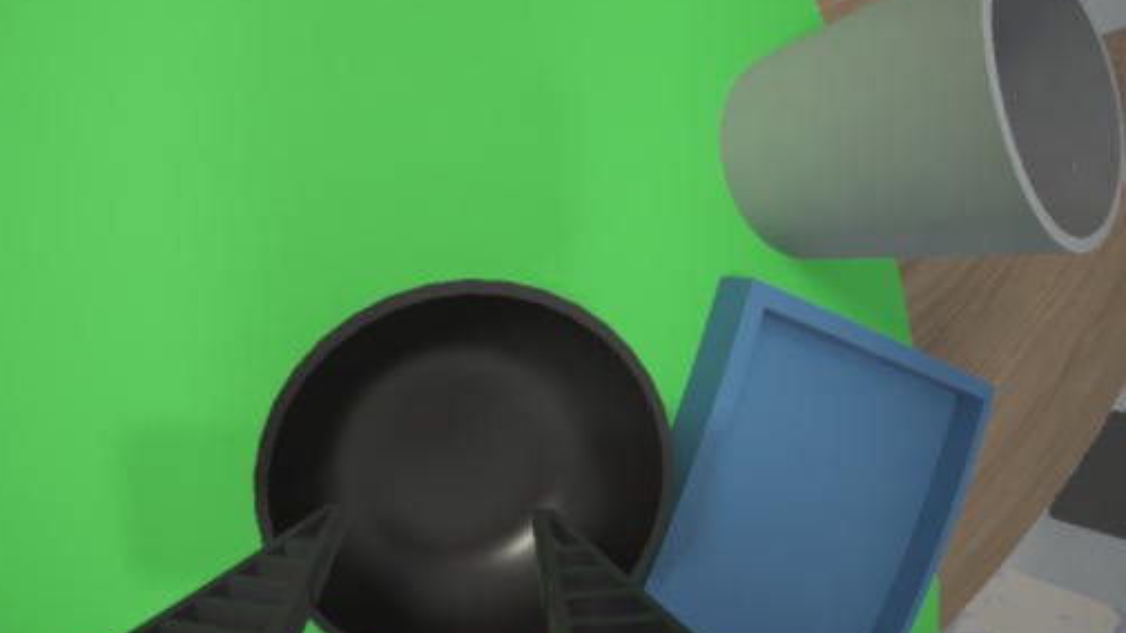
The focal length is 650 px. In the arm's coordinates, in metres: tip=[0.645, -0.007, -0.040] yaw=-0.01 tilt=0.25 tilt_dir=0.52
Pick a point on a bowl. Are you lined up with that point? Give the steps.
Bowl: pixel (462, 466)
Where the gripper would land: (423, 473)
Gap right in the image ≈ 0.010 m
Gap up in the image ≈ 0.001 m
Image right, in the arm's axes = (cos(yaw), sin(yaw)) = (cos(-0.01), sin(-0.01)) = (1.000, -0.010)
Image up, in the arm's axes = (-sin(yaw), cos(yaw)) = (0.010, 1.000)
Move = gap right * image right + gap up * image up = 0.010 * (1.000, -0.010) + 0.001 * (0.010, 1.000) = (0.010, 0.001) m
Target = tip + move = (0.645, -0.007) + (0.010, 0.001) = (0.655, -0.006) m
Length of the move = sqrt(0.010^2 + 0.001^2) = 0.010 m
Lined up (within 0.02 m)? 0.010 < 0.02, so yes
